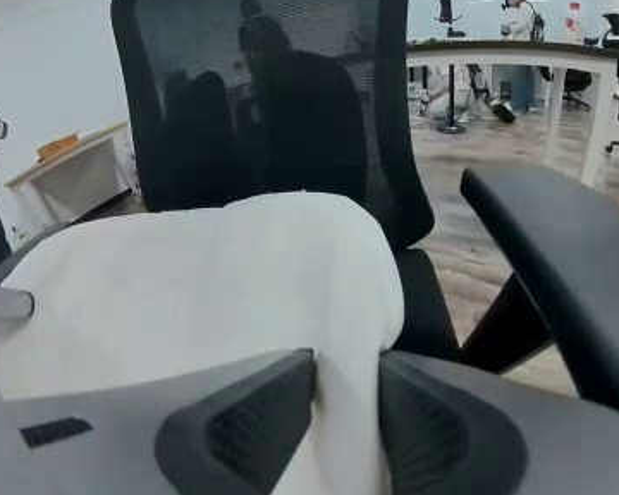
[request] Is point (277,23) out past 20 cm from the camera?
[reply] yes
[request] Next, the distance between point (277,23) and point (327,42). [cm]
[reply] 7.6 cm
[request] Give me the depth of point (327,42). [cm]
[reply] 27.0 cm
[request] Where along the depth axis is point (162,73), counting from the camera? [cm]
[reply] 33.6 cm
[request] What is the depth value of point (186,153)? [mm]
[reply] 373 mm
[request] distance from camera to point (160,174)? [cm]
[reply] 39.4 cm
